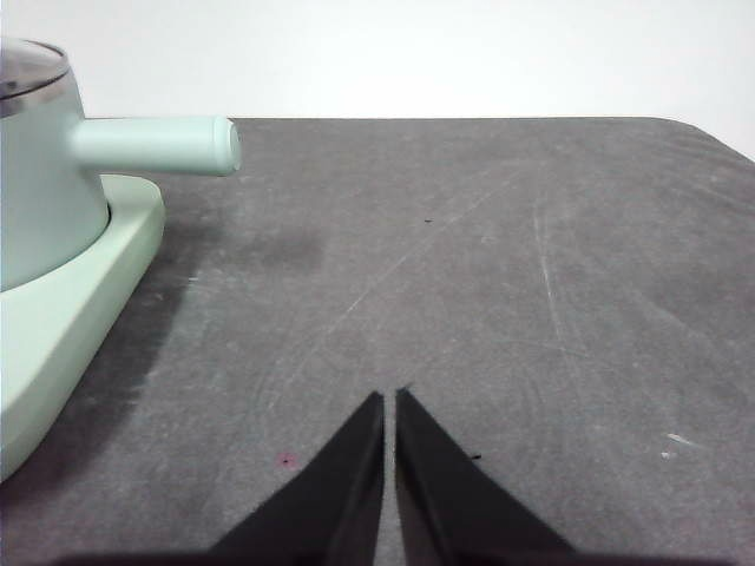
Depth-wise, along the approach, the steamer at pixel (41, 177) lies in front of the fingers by 16 centimetres.
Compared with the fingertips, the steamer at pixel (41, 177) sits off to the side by 17 centimetres left.
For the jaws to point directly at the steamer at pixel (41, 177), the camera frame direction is up.
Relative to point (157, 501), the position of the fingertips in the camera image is higher.
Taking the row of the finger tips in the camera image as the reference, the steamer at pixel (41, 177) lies above it.
